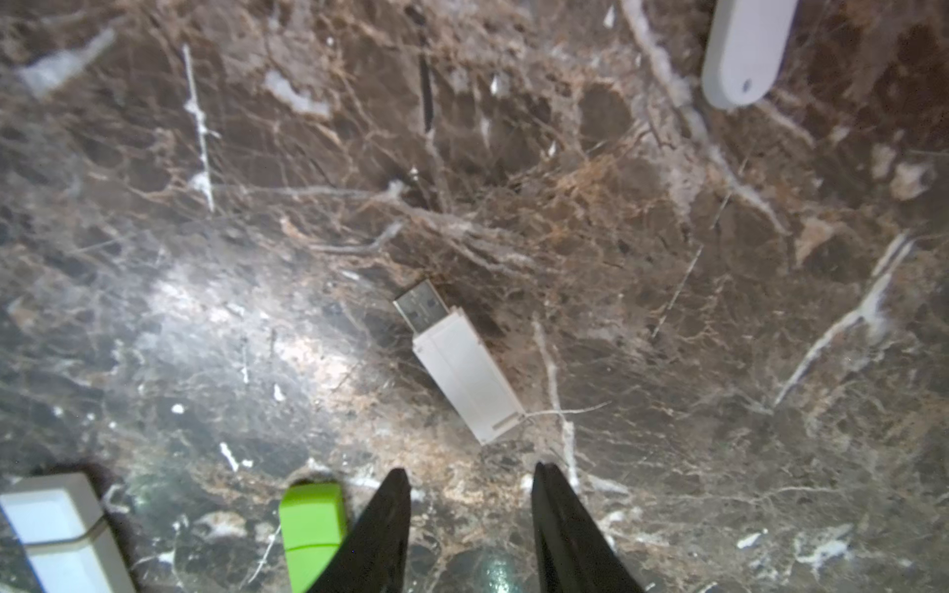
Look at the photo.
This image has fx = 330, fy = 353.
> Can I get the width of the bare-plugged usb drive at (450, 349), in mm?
18mm.
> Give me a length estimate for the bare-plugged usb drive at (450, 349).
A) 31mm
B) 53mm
B
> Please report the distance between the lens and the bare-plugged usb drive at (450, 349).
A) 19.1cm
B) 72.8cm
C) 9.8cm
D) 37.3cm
C
